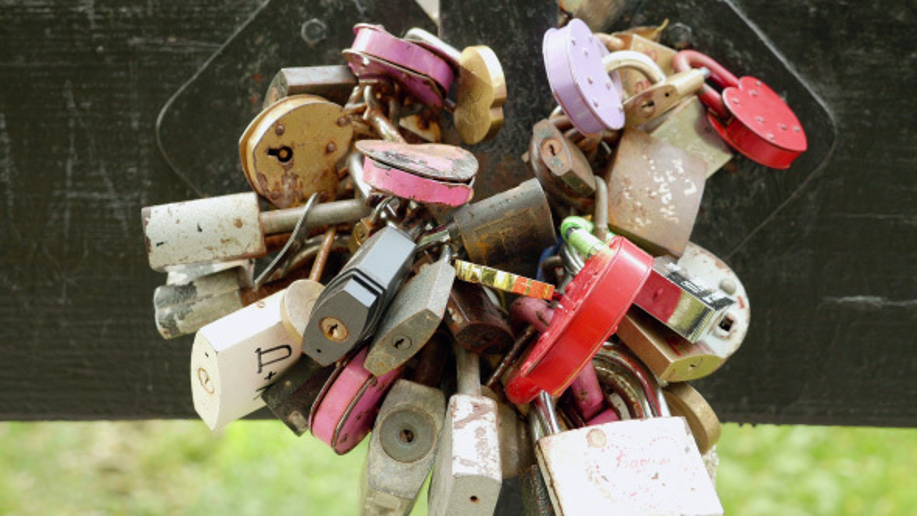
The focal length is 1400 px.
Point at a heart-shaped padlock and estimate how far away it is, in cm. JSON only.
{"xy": [748, 114], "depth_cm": 49.8}
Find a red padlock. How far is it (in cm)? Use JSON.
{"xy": [582, 320], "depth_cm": 40.3}
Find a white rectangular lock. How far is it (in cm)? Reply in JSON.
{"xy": [240, 361], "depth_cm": 43.0}
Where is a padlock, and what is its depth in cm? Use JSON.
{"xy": [229, 227], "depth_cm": 44.5}
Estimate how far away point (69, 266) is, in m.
0.588
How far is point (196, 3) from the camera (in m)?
0.554
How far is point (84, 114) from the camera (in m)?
0.567
